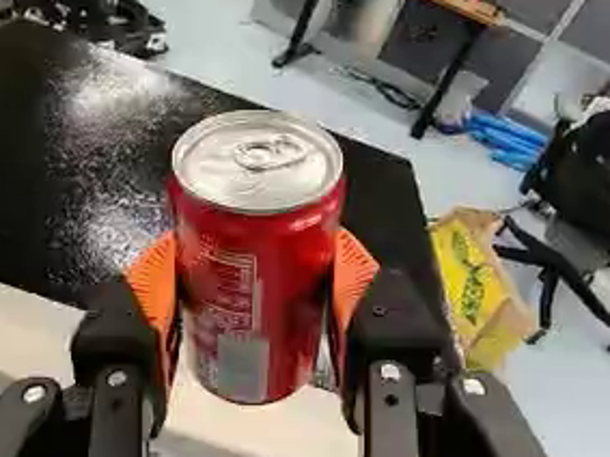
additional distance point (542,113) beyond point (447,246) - 1.32 m
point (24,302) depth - 0.27 m
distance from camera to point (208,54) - 2.60 m
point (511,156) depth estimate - 2.90 m
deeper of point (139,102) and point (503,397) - Point (139,102)
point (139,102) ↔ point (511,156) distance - 2.77 m
